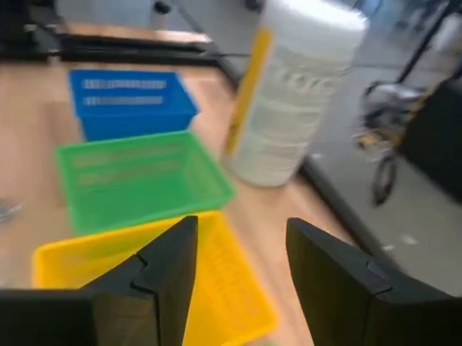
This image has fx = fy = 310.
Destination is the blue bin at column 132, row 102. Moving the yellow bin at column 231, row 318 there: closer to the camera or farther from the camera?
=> farther
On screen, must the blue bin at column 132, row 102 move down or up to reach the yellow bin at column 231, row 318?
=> down
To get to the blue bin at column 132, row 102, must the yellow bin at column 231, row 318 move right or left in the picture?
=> left
